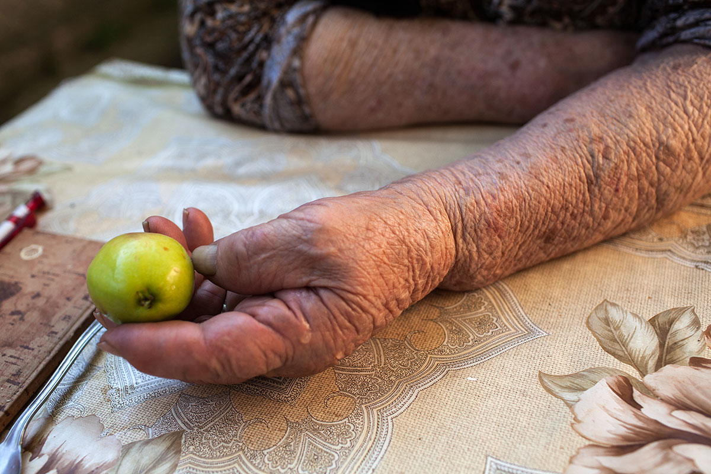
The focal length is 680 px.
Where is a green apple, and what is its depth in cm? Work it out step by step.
Location: (141, 278)
Edges: (86, 284), (193, 272)
Size in the image = sqrt((193 - 86)^2 + (284 - 272)^2) = 108 px
True size: about 4.9 cm
Depth = focal length * true size / size in the image = 680 * 4.9 / 108 = 30.9 cm
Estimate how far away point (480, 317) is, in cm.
37.6
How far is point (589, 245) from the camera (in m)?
0.406
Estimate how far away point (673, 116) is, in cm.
38.6
